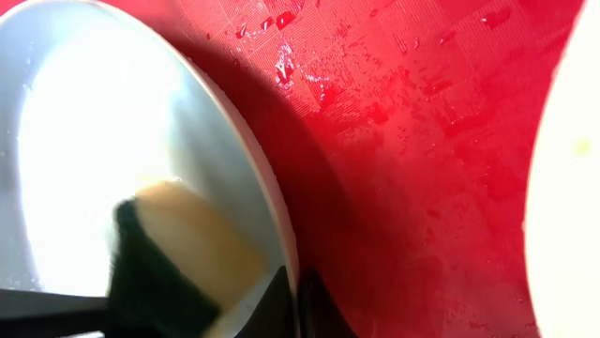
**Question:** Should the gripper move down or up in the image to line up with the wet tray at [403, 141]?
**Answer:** up

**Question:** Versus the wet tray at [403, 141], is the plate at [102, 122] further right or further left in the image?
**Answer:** left

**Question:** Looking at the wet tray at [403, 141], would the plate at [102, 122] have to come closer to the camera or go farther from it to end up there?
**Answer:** closer

